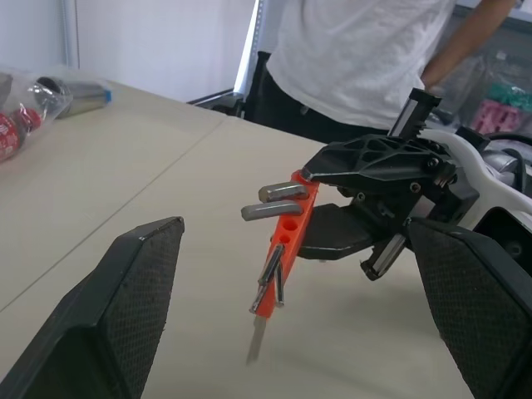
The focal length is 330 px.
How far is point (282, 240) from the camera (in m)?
0.128
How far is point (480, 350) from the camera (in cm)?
6.8
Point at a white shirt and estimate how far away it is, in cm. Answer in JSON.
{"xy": [350, 58], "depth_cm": 73.8}
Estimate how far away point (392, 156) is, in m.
0.148
